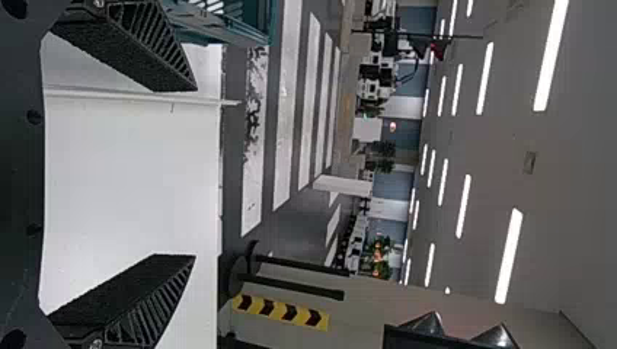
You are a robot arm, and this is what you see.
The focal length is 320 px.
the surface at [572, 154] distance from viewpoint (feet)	9.2
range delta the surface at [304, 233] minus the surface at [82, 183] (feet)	14.9
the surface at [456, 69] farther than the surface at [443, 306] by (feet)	19.1
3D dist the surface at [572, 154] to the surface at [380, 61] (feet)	22.4
